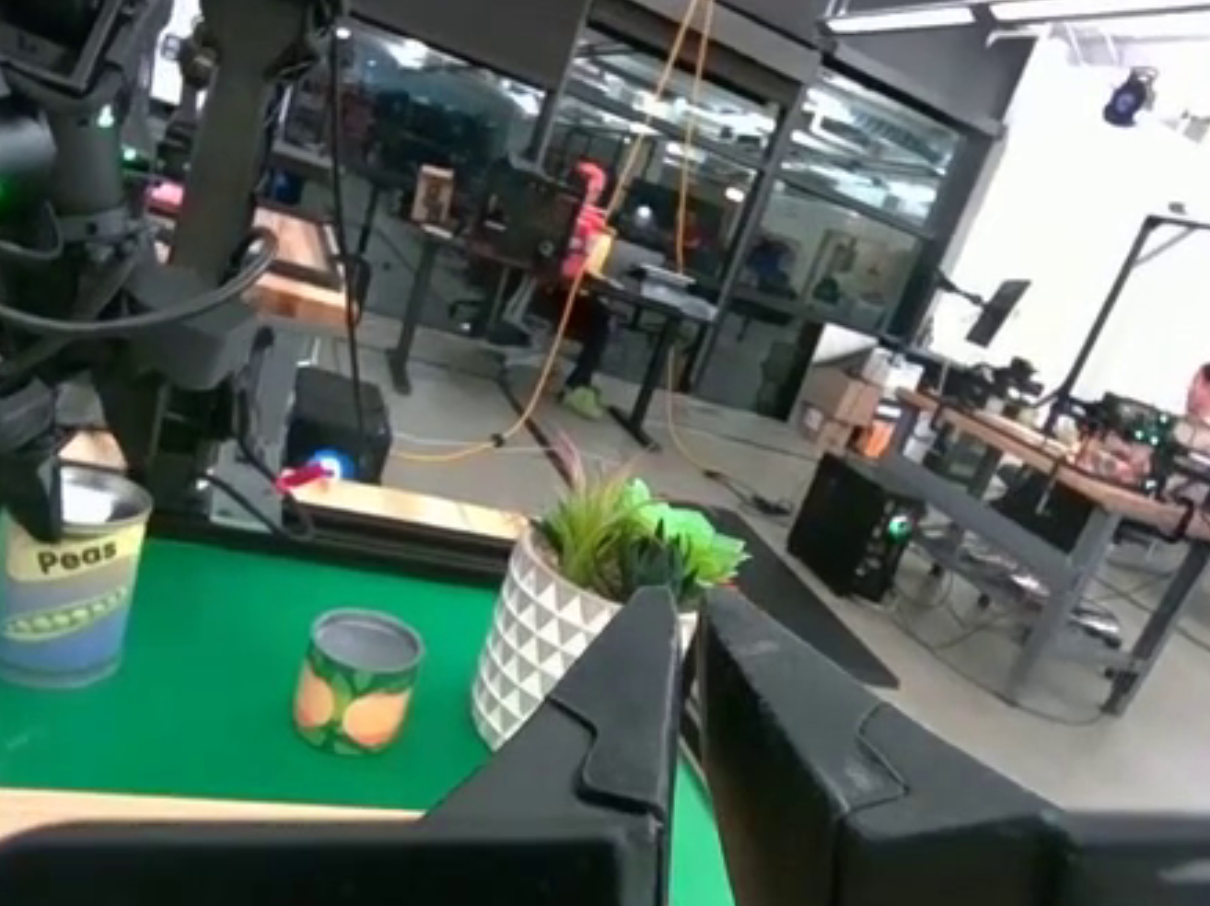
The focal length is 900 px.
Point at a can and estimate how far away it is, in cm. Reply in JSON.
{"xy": [62, 584], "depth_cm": 44.5}
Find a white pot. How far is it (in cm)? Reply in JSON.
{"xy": [553, 614], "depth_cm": 50.5}
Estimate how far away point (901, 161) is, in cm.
527.1
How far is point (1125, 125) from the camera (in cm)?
493.5
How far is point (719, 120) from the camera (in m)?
4.68
